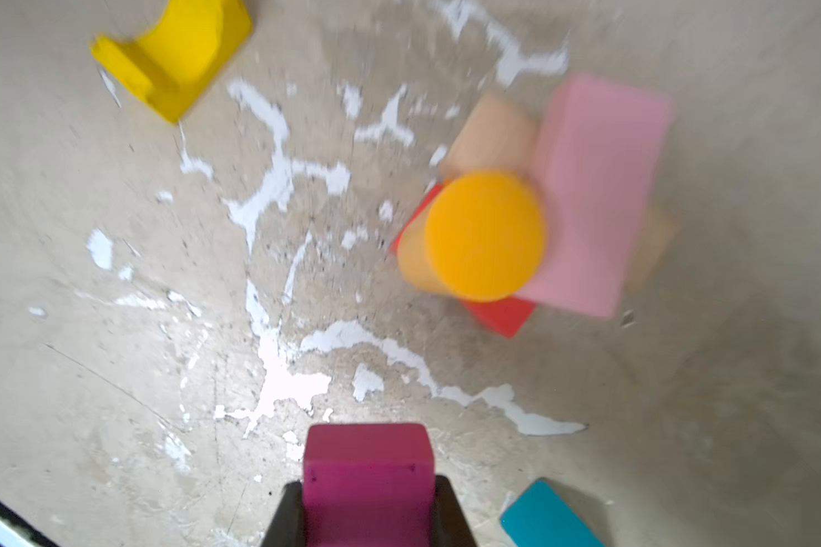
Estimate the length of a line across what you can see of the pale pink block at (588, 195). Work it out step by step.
Real size ≈ 3.1 cm
Edge pixels: (531, 179), (644, 211)
Apparent size = √((644 − 531)² + (211 − 179)²) = 117 px
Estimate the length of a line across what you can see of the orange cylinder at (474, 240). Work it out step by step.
Real size ≈ 2.9 cm
Edge pixels: (433, 200), (521, 286)
Apparent size = √((521 − 433)² + (286 − 200)²) = 123 px
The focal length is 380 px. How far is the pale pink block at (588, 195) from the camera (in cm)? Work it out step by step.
Depth = focal length × real size ÷ apparent size = 380 × 3.1 ÷ 117 = 10.1 cm
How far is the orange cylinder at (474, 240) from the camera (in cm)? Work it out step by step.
Depth = focal length × real size ÷ apparent size = 380 × 2.9 ÷ 123 = 9.0 cm
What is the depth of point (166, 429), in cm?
18.4
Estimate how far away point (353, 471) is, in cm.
8.1
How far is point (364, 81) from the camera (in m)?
0.177
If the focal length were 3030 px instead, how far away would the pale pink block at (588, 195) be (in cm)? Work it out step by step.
Depth = focal length × real size ÷ apparent size = 3030 × 3.1 ÷ 117 = 80.3 cm
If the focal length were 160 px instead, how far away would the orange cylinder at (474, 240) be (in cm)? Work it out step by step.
Depth = focal length × real size ÷ apparent size = 160 × 2.9 ÷ 123 = 3.8 cm
